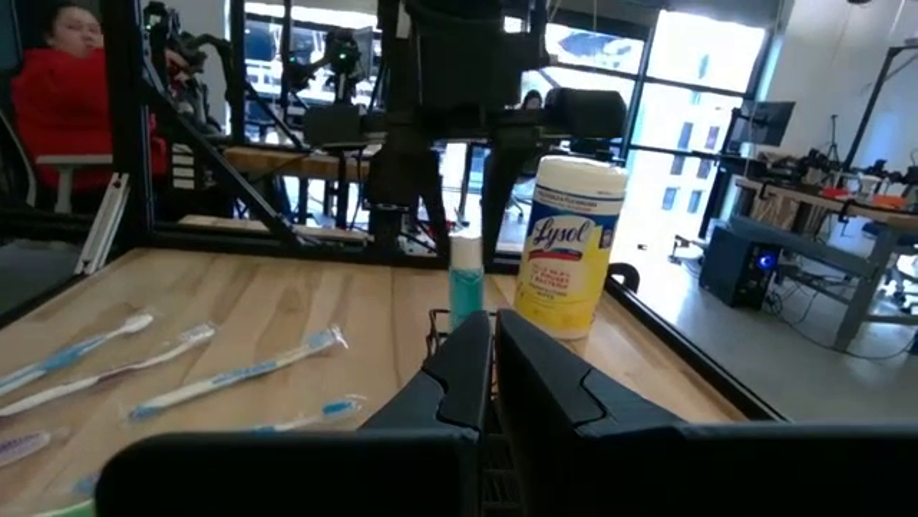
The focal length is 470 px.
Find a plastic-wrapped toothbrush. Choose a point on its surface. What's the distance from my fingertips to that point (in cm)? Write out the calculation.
Where the fingertips would meet: pixel (501, 332), depth ≈ 10.9 cm
Plastic-wrapped toothbrush: pixel (320, 342), depth ≈ 48.5 cm
Forward = object depth − fingertip depth = 48.5 − 10.9 = 37.6 cm
Right of the fingertips ≈ -15.2 cm
Down from the fingertips ≈ 7.4 cm
Distance = √(forward² + right² + down²) = √(37.6² + (-15.2)² + 7.4²) = 41.2 cm
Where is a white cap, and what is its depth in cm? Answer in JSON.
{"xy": [464, 239], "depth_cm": 27.5}
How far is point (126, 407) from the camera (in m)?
0.36
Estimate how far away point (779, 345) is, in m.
2.62
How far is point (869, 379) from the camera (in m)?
2.37
